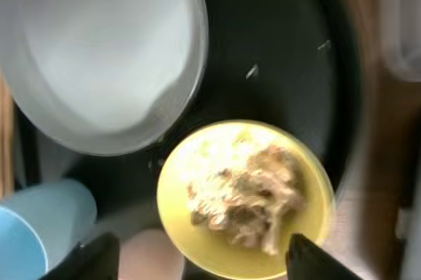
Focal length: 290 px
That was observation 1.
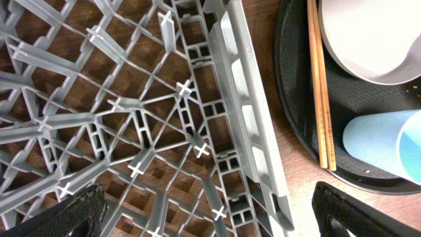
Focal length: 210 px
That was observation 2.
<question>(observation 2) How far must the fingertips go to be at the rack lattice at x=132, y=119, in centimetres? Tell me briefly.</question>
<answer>The fingertips are 17.8 cm from the rack lattice at x=132, y=119.</answer>
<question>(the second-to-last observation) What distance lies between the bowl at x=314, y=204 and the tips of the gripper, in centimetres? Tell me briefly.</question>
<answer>Roughly 13.2 cm.</answer>
